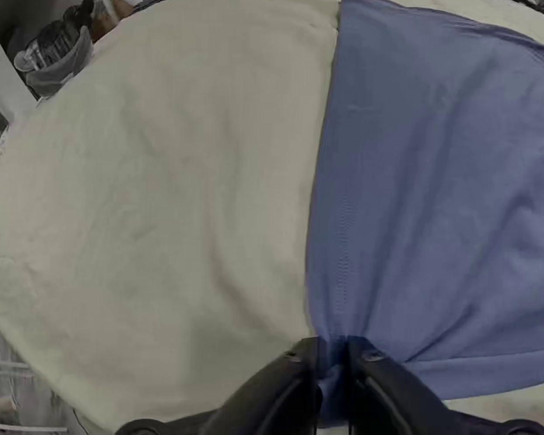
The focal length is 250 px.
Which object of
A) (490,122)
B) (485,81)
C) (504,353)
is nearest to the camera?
(504,353)

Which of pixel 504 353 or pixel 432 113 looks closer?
pixel 504 353

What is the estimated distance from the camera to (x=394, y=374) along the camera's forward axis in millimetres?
65

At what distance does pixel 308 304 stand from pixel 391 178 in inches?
3.42

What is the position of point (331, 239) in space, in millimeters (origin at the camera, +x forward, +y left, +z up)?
(130, -32, -12)

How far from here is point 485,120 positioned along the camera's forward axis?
131 mm

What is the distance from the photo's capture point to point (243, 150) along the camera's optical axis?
0.170 m

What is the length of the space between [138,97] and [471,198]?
12.31 inches

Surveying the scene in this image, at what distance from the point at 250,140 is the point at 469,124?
0.161m

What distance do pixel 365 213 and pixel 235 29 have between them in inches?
11.67

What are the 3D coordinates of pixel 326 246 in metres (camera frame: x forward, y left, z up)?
(0.129, -0.028, -0.015)

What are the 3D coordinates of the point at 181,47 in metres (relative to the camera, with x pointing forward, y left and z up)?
(0.271, 0.130, 0.219)

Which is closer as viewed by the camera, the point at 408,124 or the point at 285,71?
the point at 408,124

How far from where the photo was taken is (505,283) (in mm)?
100

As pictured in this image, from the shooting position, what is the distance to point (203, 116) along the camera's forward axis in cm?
19.0

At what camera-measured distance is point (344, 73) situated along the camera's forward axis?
18.6 cm

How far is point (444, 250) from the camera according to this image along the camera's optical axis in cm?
11.6

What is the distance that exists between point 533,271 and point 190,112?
0.932 ft

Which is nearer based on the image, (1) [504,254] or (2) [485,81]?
(1) [504,254]

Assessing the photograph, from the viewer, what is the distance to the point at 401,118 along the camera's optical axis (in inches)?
5.68

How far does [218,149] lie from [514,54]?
15.31 inches

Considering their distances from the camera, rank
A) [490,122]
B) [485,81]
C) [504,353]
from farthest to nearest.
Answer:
[485,81], [490,122], [504,353]

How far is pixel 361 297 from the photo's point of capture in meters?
0.118
